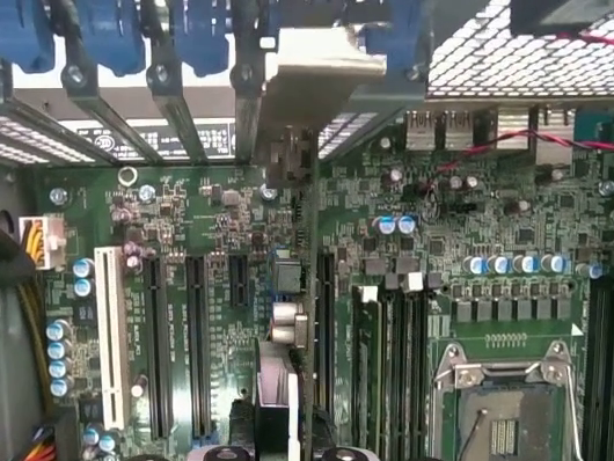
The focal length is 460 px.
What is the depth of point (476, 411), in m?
0.233
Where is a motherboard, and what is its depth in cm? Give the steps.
Pixel: (451, 272)
Edges: (45, 285), (588, 326)
Apparent span = sqrt((588 - 45)^2 + (326 - 285)^2) = 545 px
True span: about 27.5 cm
Depth = focal length * true span / apparent span = 460 * 27.5 / 545 = 23.2 cm
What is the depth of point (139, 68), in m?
0.105
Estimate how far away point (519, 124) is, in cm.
19.3
